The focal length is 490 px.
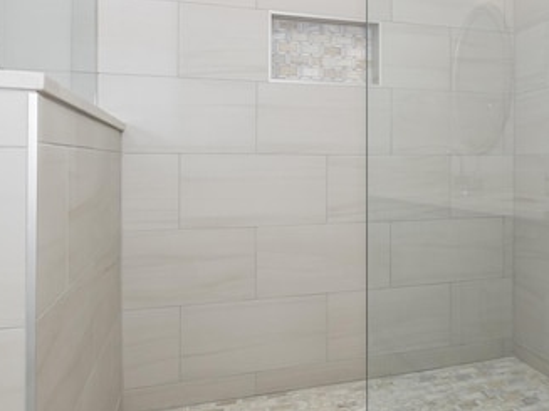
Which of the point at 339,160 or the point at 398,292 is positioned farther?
the point at 339,160

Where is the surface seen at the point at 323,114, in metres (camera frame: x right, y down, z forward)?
(0.23, -0.42, 2.21)

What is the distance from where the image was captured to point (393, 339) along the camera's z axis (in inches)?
55.0

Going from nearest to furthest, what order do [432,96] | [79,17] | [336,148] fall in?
[432,96], [79,17], [336,148]

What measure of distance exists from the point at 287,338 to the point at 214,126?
1.00 meters

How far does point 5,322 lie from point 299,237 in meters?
1.39

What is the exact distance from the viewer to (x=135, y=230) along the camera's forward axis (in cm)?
215

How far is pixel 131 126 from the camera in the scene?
2.11 m

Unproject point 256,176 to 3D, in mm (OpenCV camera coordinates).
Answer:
(-68, -132, 2202)

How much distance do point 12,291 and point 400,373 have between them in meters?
0.98

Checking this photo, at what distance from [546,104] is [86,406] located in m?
1.57

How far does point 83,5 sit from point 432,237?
60.9 inches

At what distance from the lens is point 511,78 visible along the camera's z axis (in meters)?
1.30

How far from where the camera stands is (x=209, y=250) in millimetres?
2203

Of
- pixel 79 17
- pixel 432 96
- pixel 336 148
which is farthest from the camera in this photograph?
pixel 336 148

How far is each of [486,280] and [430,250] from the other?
0.19 metres

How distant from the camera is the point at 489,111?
1305 millimetres

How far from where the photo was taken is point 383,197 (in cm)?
142

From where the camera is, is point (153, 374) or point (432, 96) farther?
point (153, 374)

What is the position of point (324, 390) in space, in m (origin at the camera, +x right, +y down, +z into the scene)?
(0.25, 0.84, 2.28)

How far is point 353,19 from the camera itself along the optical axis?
85.7 inches

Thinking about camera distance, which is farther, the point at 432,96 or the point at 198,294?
the point at 198,294

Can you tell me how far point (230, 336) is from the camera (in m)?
2.24
